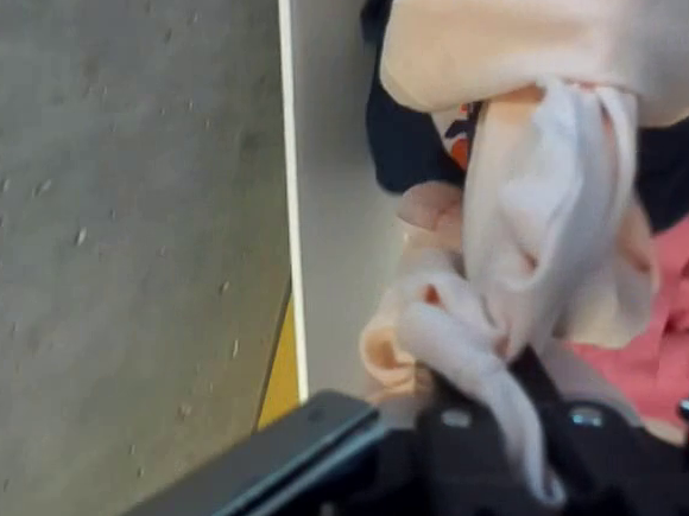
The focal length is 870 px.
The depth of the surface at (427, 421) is 13 centimetres.
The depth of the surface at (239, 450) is 12 centimetres.
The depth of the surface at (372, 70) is 56 centimetres.
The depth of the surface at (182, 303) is 59 centimetres.
